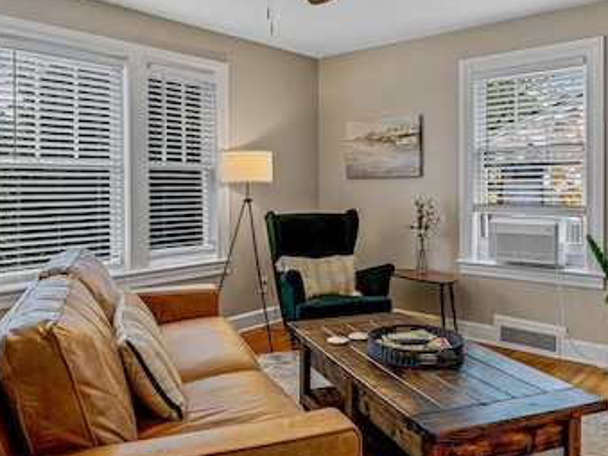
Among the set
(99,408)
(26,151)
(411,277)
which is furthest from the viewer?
(411,277)

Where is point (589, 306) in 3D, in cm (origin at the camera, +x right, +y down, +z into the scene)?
(201, 54, 383)

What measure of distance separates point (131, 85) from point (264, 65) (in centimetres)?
134

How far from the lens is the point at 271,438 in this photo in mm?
1383

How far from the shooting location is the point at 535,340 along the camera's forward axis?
161 inches

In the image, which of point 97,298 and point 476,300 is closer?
point 97,298

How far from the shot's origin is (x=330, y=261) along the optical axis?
4.23 meters

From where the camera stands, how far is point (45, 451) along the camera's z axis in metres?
1.38

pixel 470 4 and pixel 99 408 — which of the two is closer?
pixel 99 408

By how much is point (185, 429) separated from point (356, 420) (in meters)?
0.90

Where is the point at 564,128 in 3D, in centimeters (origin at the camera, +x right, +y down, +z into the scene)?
(189, -72, 388)

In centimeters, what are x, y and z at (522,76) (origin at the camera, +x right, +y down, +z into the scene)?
(166, -115, 404)

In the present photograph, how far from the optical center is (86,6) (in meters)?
3.65

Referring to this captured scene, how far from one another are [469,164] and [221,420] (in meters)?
3.19

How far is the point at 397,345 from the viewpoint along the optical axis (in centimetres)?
241

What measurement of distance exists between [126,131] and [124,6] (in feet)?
2.87

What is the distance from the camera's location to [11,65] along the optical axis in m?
3.35

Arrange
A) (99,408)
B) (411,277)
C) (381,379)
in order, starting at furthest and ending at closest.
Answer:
(411,277) → (381,379) → (99,408)

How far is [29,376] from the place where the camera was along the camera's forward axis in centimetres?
137

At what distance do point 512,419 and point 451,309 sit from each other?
9.30 feet

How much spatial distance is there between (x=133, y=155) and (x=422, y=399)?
9.22ft

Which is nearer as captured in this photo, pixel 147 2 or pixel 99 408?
pixel 99 408

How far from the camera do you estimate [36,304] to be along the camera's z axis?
1787 mm
